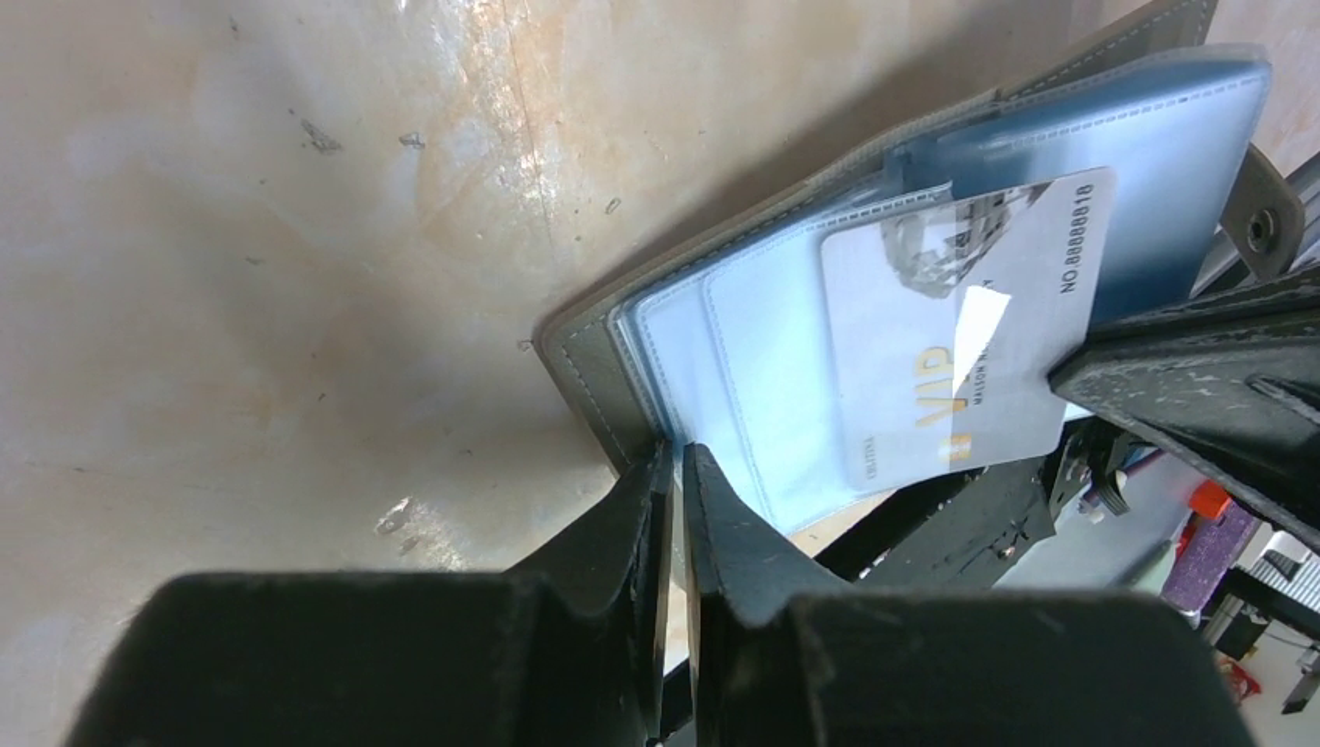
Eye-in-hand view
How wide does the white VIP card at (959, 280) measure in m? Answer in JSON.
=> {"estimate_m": 0.055}
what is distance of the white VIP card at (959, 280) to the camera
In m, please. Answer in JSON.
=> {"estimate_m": 0.136}
